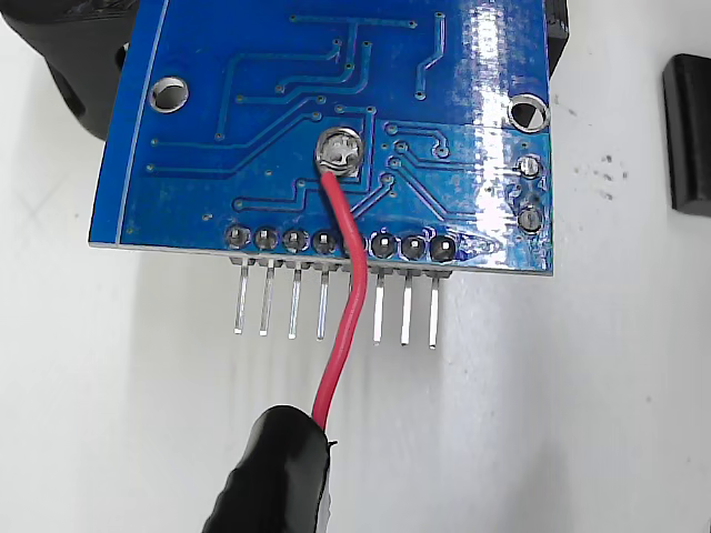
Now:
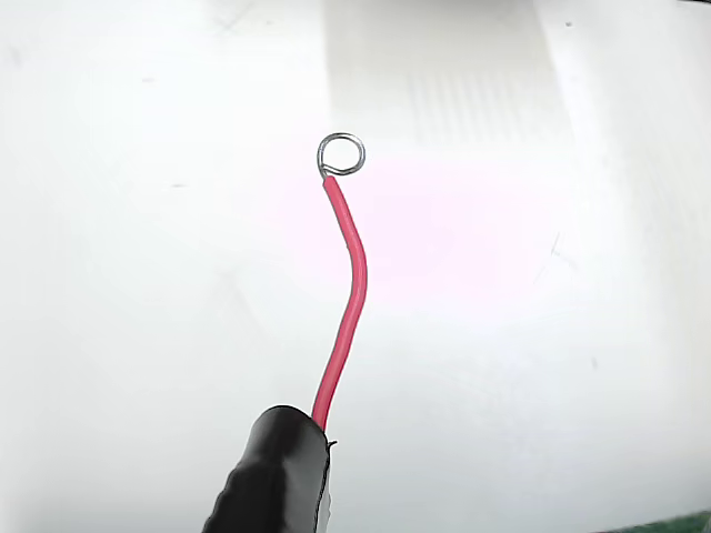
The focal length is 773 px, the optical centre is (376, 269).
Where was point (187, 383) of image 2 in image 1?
out of view
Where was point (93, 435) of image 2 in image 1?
out of view
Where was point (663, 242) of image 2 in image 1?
out of view
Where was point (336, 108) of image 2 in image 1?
[125, 387]
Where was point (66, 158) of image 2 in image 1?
out of view
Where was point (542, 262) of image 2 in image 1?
out of view
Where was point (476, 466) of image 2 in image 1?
out of view
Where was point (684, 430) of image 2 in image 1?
out of view
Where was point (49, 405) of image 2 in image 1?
out of view
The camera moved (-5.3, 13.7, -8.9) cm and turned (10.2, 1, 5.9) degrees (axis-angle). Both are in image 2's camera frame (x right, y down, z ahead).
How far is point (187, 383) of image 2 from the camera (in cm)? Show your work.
In image 1: out of view, so can't triangulate
Estimated depth ≈ 23.8 cm
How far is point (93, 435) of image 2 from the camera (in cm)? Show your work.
In image 1: out of view, so can't triangulate
Estimated depth ≈ 23.1 cm
